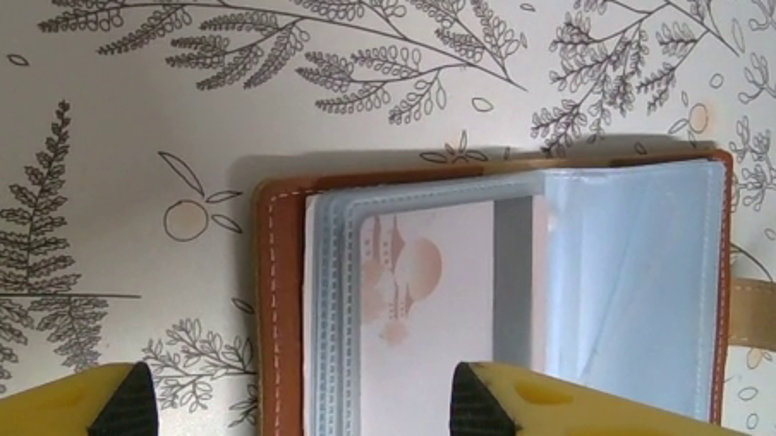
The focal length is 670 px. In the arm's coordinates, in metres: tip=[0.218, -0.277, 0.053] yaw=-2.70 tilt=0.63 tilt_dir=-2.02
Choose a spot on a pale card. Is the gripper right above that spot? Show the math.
Pale card: pixel (424, 285)
Where the gripper would land: (199, 316)
Gap right in the image ≈ 0.044 m
Gap up in the image ≈ 0.002 m
Image right, in the arm's axes = (cos(yaw), sin(yaw)) = (cos(-2.70), sin(-2.70)) = (-0.904, -0.427)
Image up, in the arm's axes = (-sin(yaw), cos(yaw)) = (0.427, -0.904)
Move = gap right × image right + gap up × image up = 0.044 × (-0.904, -0.427) + 0.002 × (0.427, -0.904) = (-0.039, -0.021) m
Goal = tip + move = (0.218, -0.277) + (-0.039, -0.021) = (0.179, -0.298) m
Distance to move = √((-0.039)² + (-0.021)²) = 0.044 m
Lined up (within 0.02 m)? 0.044 ≥ 0.02, so no
